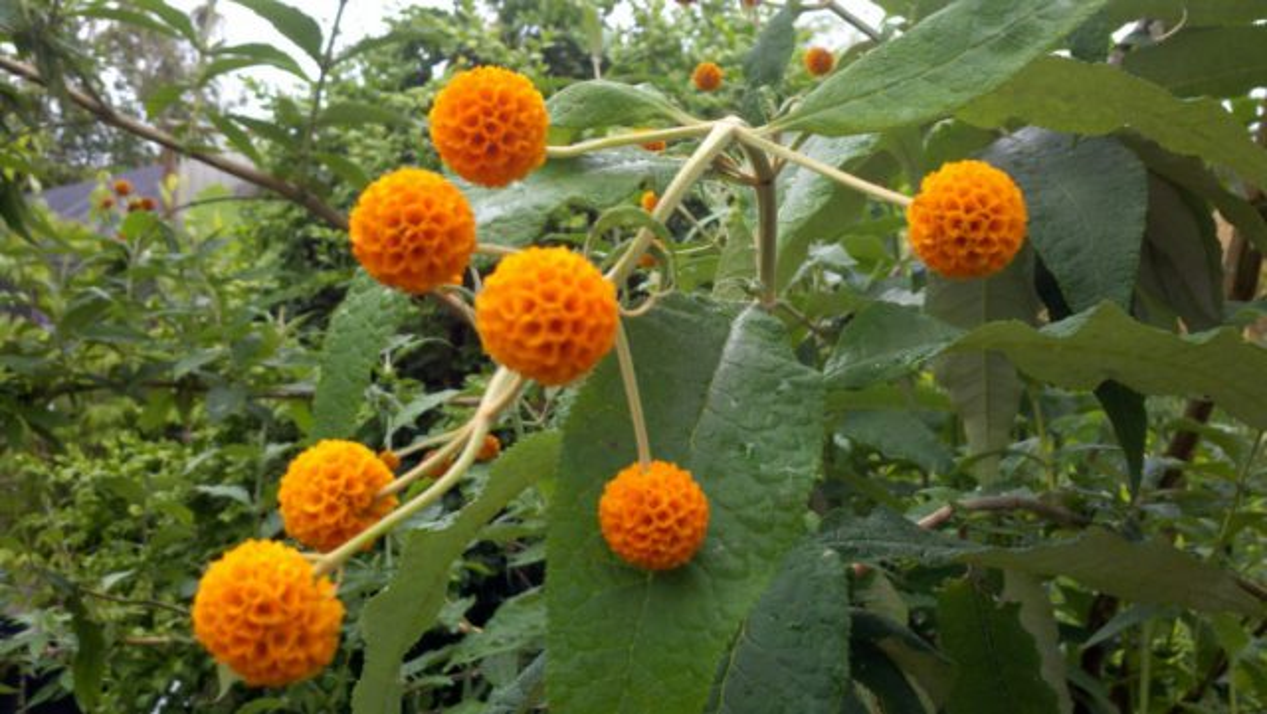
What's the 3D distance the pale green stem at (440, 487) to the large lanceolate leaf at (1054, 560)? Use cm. approximately 16.4cm
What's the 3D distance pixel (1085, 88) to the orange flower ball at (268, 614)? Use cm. approximately 18.7cm
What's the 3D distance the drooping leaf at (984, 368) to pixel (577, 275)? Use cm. approximately 16.1cm
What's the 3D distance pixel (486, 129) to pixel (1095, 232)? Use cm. approximately 13.3cm
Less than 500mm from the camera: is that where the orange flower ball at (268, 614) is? yep
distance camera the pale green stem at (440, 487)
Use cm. approximately 28.4cm
